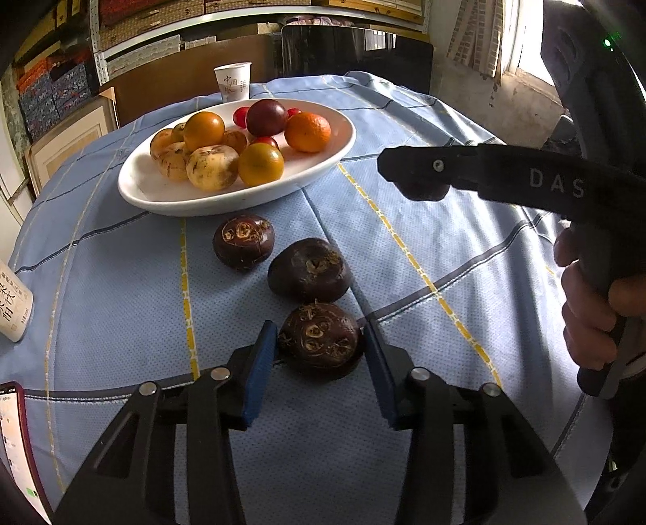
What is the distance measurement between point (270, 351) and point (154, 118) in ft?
1.86

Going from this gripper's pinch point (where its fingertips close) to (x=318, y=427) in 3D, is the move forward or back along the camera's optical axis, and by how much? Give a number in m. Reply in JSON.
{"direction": "back", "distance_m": 0.027}

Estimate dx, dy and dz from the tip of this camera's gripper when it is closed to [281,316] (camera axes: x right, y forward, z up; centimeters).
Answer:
(-2.2, 1.2, 0.6)

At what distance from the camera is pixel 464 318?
5.55 inches

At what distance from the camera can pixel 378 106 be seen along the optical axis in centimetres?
38.7

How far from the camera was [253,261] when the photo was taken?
0.15 meters

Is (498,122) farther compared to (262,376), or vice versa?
(498,122)

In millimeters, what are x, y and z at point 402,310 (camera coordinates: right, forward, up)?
(51, 146, -27)

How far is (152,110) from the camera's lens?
0.83 metres

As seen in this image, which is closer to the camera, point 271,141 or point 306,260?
point 306,260

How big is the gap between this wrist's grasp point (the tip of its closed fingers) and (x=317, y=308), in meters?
0.02

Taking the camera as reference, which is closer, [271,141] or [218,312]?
[218,312]

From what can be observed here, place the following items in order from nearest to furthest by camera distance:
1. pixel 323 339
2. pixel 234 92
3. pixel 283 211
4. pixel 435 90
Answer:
pixel 323 339 → pixel 283 211 → pixel 234 92 → pixel 435 90

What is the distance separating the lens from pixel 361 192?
0.21 meters

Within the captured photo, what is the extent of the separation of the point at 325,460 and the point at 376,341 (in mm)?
66

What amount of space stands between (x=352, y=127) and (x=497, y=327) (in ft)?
0.73

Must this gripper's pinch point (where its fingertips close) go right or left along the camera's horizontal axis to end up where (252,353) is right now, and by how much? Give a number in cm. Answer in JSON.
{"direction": "left", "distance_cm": 2.6}

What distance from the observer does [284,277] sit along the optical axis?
0.14 m

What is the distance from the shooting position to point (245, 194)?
151 millimetres

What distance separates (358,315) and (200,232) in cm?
13.5

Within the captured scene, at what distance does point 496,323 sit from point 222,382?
0.550 feet

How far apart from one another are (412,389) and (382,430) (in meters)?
0.05

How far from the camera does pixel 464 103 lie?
1111mm

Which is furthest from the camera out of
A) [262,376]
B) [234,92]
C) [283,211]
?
[234,92]

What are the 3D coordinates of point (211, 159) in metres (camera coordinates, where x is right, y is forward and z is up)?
(-0.084, 0.167, 0.083)

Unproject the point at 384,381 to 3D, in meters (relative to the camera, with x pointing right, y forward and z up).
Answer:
(0.023, 0.080, -0.041)

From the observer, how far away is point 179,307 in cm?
14.2
